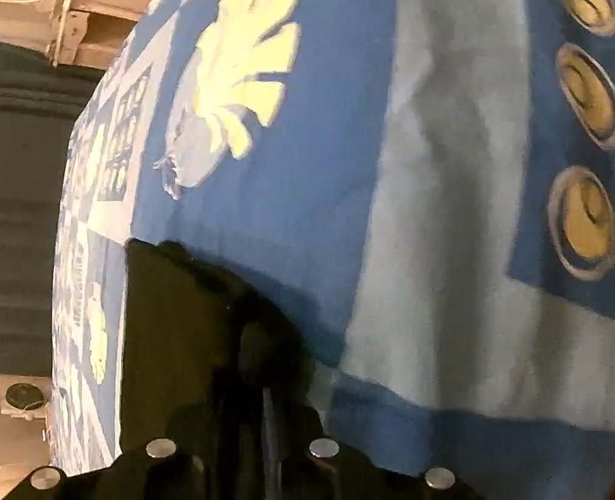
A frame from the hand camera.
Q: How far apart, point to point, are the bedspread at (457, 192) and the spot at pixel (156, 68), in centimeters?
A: 31.7 cm
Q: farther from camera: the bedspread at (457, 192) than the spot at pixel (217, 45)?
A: no
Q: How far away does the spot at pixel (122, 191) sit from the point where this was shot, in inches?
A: 13.4 in
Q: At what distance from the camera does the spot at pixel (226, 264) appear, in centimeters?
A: 18.0 cm
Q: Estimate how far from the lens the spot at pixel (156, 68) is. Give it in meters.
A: 0.306 m
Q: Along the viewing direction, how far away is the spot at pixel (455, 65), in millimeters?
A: 97 mm
